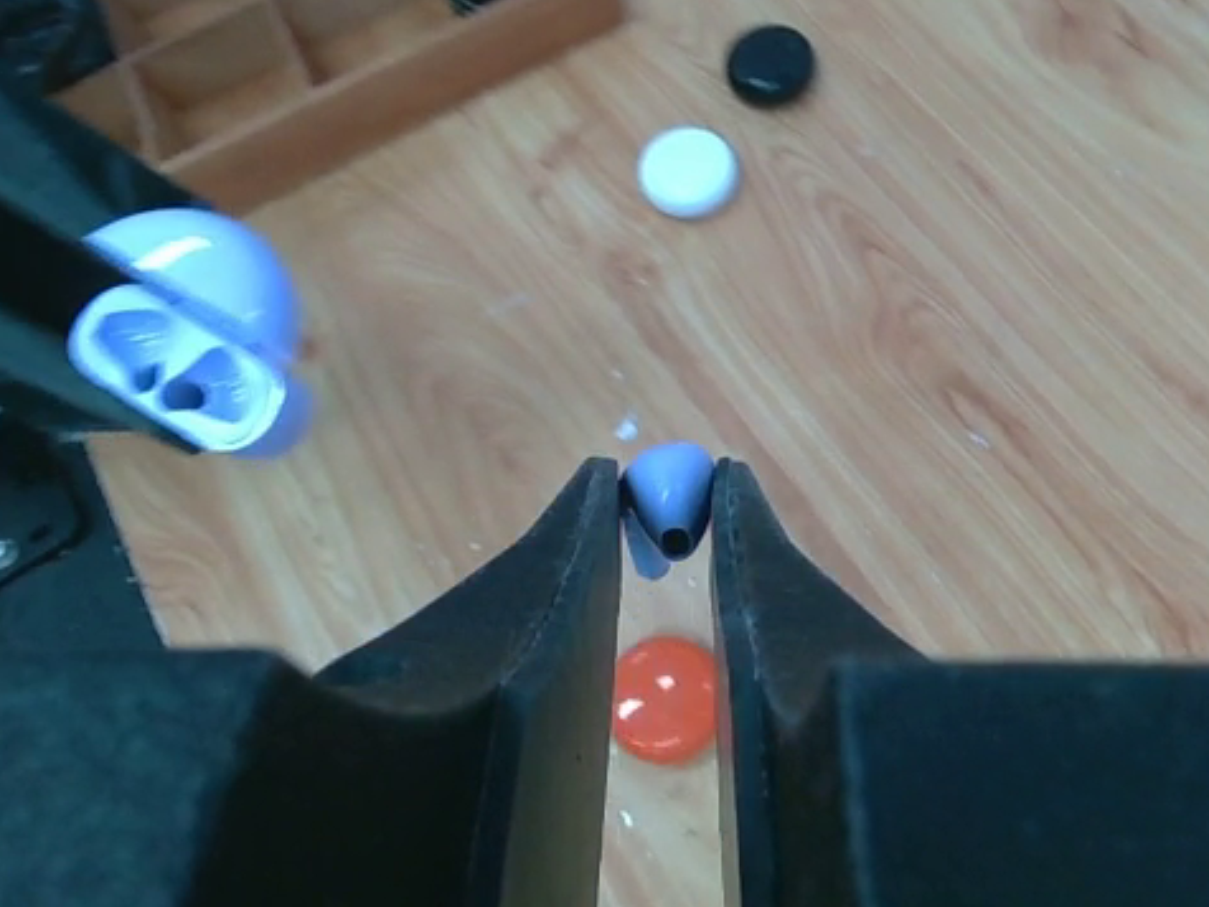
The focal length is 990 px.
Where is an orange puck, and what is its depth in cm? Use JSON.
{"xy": [664, 720], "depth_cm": 38.4}
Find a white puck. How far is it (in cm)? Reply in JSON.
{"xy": [687, 166], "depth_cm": 49.8}
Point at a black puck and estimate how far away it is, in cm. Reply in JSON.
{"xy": [773, 59], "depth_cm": 52.2}
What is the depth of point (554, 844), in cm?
7.6
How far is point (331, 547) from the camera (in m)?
0.45
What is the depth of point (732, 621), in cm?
8.8
